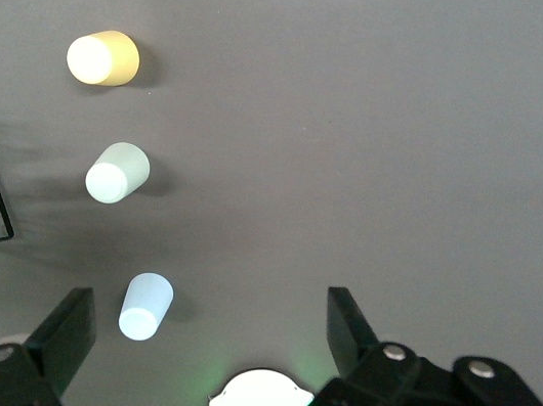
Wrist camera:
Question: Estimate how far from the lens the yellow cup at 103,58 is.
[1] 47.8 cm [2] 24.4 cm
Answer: 1

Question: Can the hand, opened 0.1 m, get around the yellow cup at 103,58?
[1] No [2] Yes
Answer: 2

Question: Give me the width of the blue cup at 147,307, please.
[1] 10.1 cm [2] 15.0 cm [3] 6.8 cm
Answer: 3

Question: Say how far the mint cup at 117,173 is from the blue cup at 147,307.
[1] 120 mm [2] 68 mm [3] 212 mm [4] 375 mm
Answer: 3

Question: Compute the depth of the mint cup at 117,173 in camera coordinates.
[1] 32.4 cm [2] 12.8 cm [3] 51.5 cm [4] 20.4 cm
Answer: 3

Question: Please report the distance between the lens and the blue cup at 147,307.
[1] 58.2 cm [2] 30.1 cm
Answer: 1

